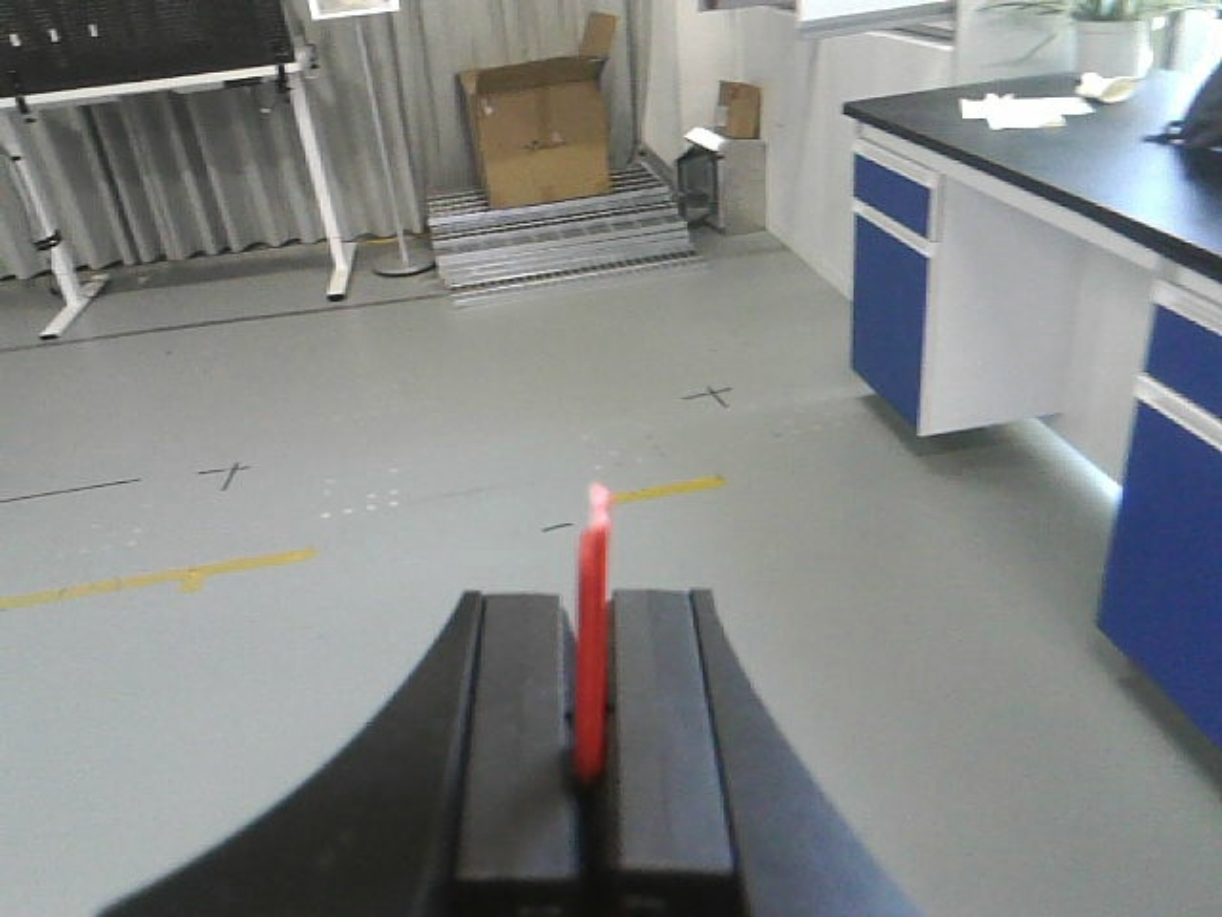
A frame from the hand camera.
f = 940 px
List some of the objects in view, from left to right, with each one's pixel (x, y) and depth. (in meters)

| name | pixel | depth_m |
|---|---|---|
| gray curtain | [176, 176] | 3.836 |
| white metal stand | [415, 256] | 3.748 |
| metal panel stack | [484, 255] | 3.379 |
| cardboard box | [539, 128] | 3.451 |
| white paper | [707, 138] | 3.660 |
| cardboard box | [739, 104] | 3.541 |
| white paper | [999, 111] | 1.838 |
| blue and white desk | [1070, 276] | 1.919 |
| black bag | [1201, 125] | 1.464 |

